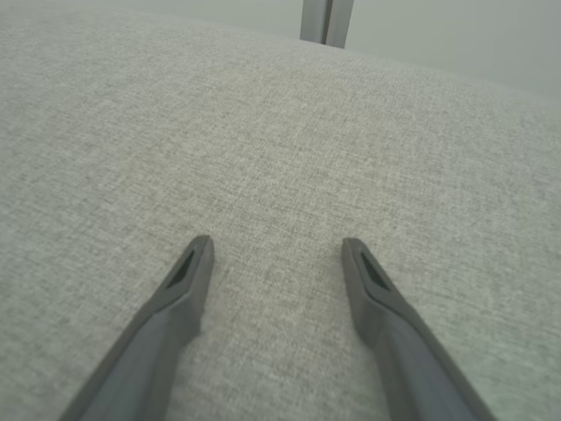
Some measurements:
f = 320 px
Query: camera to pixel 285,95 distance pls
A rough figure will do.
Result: 0.17 meters
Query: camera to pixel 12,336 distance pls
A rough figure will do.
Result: 0.08 meters
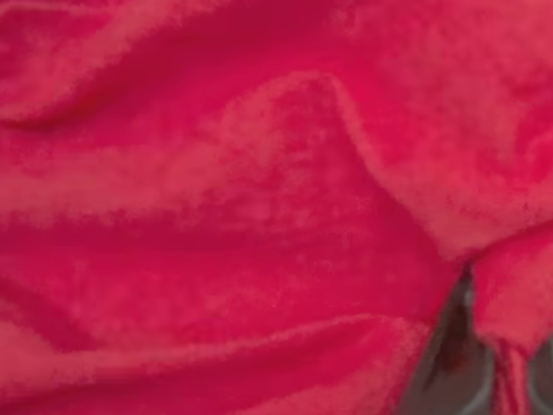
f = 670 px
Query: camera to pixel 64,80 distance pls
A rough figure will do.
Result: 0.13 meters
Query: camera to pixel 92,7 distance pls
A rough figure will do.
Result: 0.13 meters
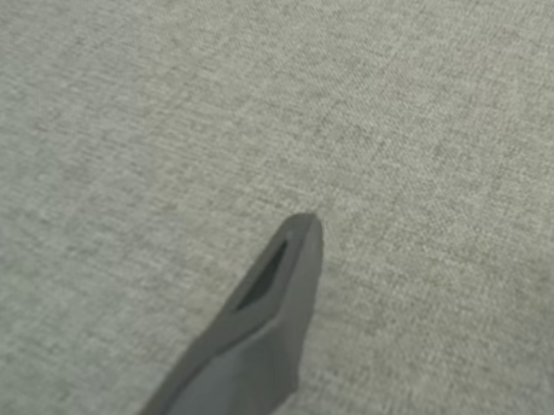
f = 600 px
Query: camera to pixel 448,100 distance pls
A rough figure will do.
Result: 0.14 meters
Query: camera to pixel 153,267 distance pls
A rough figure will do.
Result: 0.12 meters
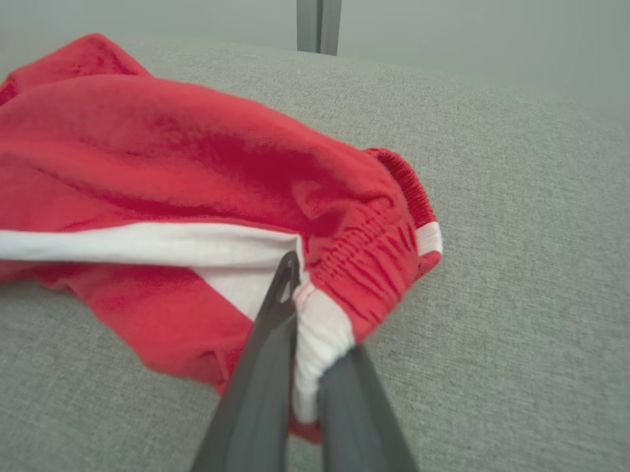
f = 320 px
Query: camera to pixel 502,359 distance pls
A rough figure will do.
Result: 0.13 meters
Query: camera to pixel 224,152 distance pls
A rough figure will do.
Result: 0.11 meters
